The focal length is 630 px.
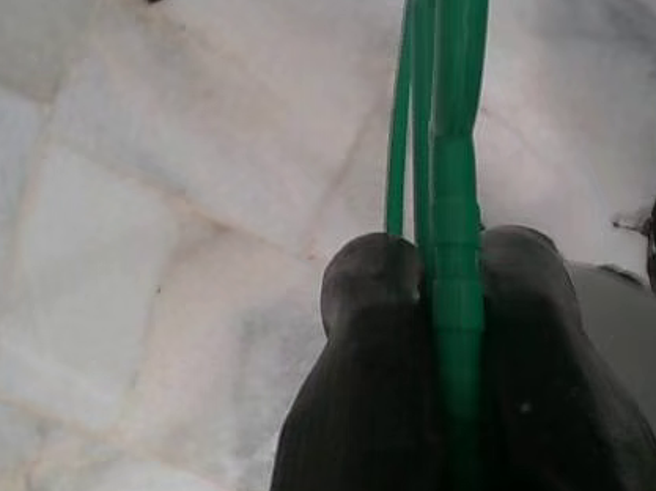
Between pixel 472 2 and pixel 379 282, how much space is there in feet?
0.12

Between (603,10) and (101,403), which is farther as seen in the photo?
(101,403)

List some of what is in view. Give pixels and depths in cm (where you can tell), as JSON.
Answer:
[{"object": "marble floor", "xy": [73, 221], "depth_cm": 62.3}, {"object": "green hanger", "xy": [449, 93]}]

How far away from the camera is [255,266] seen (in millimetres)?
612

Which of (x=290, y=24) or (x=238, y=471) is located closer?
(x=290, y=24)

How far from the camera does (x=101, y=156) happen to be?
2.009 feet

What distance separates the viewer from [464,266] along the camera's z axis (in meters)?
0.07

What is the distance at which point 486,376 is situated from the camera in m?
0.07

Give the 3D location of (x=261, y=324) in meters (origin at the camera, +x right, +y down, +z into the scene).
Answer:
(-0.062, 0.077, 0.619)

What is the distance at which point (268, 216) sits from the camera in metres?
0.60

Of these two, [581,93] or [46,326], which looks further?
[46,326]

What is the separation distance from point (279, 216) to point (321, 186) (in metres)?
0.05

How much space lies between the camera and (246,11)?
1.906 ft

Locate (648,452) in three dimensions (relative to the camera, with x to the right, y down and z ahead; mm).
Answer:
(31, 20, 58)

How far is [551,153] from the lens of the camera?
0.58m

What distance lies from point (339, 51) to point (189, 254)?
0.24 metres

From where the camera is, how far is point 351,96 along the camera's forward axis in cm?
58.5

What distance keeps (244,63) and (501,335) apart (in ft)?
1.83
